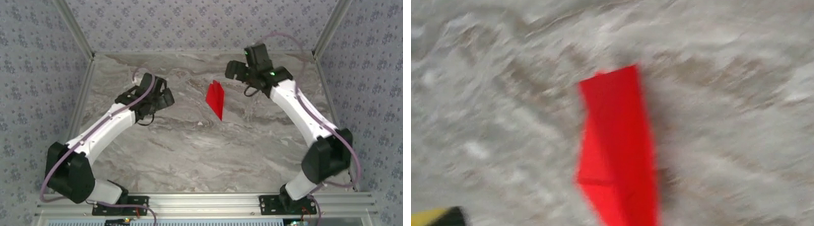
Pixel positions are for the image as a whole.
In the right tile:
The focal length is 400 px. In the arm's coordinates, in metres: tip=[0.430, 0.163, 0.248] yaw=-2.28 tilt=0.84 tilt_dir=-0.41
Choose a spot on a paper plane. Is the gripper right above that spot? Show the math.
Paper plane: at (620, 174)
Where the gripper would land: (746, 216)
Error right in the image ≈ -0.094 m
Error up in the image ≈ 0.034 m
Image right, in the arm's axes = (cos(yaw), sin(yaw)) = (cos(-2.28), sin(-2.28)) = (-0.651, -0.759)
Image up, in the arm's axes = (-sin(yaw), cos(yaw)) = (0.759, -0.651)
Move = error right * image right + error up * image up = -0.094 * (-0.651, -0.759) + 0.034 * (0.759, -0.651) = (0.087, 0.049) m
New position = tip + move = (0.430, 0.163) + (0.087, 0.049) = (0.517, 0.212) m
Length of the move = sqrt(0.087^2 + 0.049^2) = 0.100 m
Lined up (within 0.02 m)? 0.100 >= 0.02, so no
